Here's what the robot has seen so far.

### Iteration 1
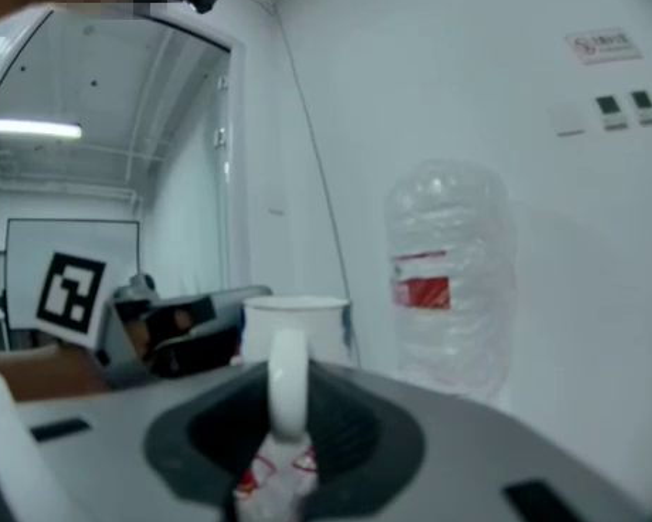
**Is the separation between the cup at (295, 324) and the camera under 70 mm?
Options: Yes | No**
No

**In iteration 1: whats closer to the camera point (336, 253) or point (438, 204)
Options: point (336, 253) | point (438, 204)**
point (438, 204)

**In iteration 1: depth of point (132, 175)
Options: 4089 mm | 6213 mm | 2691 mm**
2691 mm


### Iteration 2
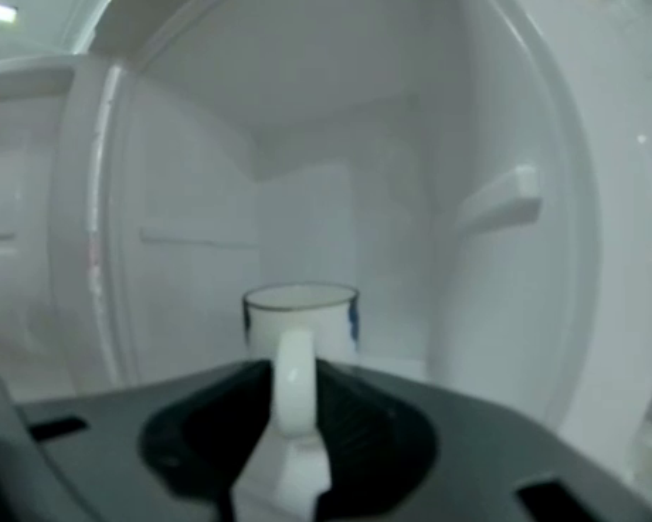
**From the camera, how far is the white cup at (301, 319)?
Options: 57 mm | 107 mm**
107 mm

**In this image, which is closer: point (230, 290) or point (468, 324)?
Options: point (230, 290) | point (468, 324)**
point (468, 324)

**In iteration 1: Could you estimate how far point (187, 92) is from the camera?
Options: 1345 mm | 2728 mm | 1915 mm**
1915 mm

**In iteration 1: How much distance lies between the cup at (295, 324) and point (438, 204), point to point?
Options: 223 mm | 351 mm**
351 mm

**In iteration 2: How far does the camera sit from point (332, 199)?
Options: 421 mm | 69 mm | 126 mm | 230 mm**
230 mm

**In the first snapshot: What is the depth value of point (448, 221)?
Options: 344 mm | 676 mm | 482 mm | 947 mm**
344 mm

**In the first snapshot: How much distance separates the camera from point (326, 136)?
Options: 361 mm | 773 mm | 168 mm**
773 mm

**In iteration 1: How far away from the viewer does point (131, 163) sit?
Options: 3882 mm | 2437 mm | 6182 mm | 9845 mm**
2437 mm

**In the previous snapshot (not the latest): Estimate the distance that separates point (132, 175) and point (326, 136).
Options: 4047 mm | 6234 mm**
4047 mm

